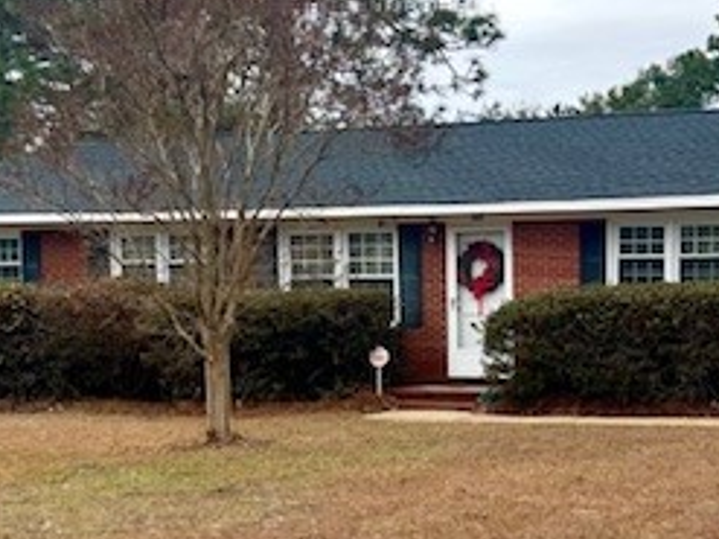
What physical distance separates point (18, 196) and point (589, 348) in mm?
9002

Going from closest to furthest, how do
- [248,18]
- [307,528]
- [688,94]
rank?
[307,528] → [248,18] → [688,94]

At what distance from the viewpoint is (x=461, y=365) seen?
60.0 feet

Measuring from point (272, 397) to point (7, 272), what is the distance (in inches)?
234

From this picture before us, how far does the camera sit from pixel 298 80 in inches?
526

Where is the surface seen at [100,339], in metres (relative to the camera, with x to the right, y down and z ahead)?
(-3.10, 0.83, 17.90)

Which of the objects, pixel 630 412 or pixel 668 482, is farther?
pixel 630 412

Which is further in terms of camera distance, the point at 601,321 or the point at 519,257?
the point at 519,257

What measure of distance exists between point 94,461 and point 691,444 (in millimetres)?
4863

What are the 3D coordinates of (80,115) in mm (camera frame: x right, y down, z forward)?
(-2754, -1523, 14617)

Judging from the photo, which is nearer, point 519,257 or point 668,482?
point 668,482

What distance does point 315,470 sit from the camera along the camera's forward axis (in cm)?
1115

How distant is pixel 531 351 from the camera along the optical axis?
51.2 feet

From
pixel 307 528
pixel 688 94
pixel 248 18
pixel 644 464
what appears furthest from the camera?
pixel 688 94

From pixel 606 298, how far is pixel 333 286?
4.64 m

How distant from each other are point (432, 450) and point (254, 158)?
3186 mm

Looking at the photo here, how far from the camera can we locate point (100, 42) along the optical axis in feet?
43.1

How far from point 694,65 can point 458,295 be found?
31.9 meters

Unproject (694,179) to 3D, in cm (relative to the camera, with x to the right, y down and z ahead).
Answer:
(393, -106, 1733)

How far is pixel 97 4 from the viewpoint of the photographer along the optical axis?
46.6ft

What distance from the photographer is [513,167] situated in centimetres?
1907

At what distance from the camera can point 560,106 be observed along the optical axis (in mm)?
46803

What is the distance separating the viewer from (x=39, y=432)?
1488 cm
